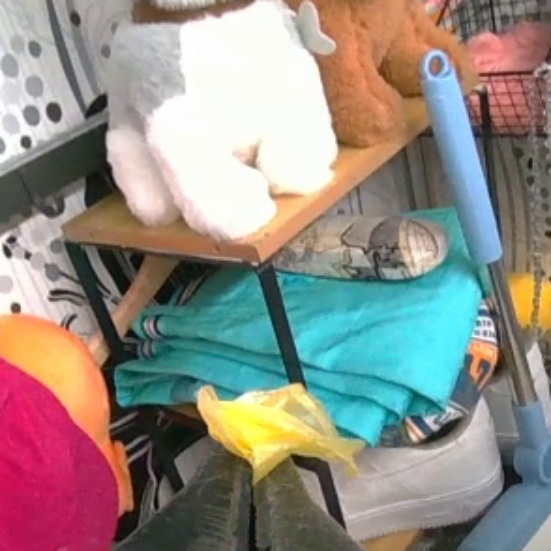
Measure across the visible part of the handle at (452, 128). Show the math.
Actual size ~ 15.4 cm
Endpoints: (431, 51), (489, 263)
Size in the image = sqrt((489 - 431)**2 + (263 - 51)**2) = 220 px
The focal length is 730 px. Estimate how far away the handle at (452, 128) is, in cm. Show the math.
Distance = focal length * actual size / size in the image = 730 * 15.4 / 220 = 51.1 cm
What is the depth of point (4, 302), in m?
0.578
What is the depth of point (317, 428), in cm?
13.4
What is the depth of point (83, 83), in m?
0.578
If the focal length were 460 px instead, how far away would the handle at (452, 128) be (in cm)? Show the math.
Distance = focal length * actual size / size in the image = 460 * 15.4 / 220 = 32.2 cm
